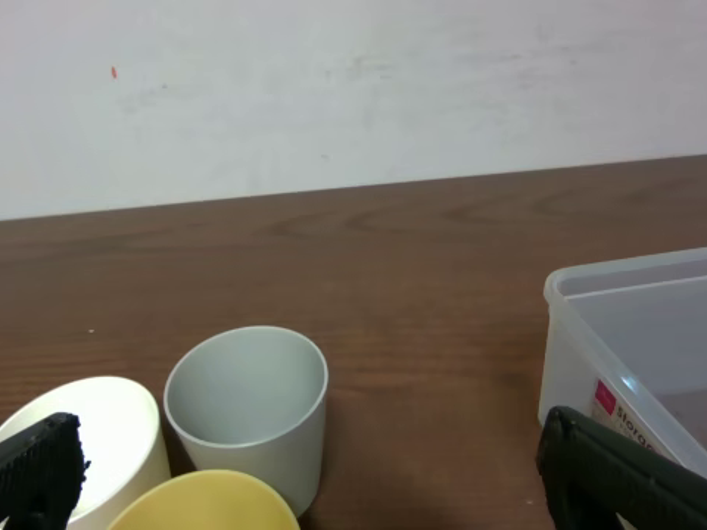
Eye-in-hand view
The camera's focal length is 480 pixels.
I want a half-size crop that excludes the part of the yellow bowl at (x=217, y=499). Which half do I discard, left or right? Left
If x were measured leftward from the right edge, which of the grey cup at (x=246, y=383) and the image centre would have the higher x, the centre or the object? The object
